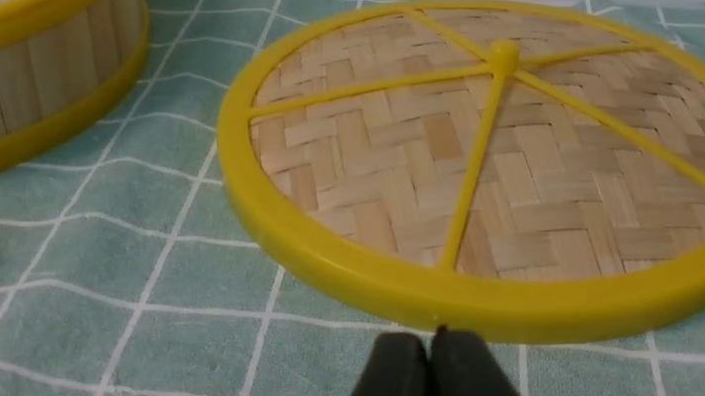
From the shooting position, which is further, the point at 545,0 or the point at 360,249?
the point at 545,0

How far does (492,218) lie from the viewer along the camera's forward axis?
347 mm

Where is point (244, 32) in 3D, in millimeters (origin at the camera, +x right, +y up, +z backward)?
(-61, 94, -510)

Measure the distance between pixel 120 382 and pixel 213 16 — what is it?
0.269 meters

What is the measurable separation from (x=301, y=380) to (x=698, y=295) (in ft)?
0.494

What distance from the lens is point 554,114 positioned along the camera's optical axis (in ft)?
1.274

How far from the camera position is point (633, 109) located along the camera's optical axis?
40.0 cm

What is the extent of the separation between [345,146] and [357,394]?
0.955ft

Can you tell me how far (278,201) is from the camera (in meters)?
0.364

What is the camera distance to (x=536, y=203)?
13.84 inches

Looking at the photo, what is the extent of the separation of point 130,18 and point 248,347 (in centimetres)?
20.7

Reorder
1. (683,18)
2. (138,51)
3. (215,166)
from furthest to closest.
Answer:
(683,18)
(138,51)
(215,166)

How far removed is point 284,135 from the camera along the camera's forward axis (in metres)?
0.397

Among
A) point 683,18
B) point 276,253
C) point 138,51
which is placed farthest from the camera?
point 683,18

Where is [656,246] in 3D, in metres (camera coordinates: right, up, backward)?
(0.117, -0.019, -0.343)

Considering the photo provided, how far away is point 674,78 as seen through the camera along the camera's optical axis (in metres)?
0.435

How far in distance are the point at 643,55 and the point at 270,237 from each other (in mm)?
223

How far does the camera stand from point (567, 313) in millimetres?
320

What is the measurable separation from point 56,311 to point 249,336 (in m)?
0.072

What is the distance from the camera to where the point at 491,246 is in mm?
338

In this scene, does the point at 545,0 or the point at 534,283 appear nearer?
the point at 534,283

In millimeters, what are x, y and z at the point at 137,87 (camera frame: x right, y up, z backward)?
(-109, 57, -465)

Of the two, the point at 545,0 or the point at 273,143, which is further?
the point at 545,0
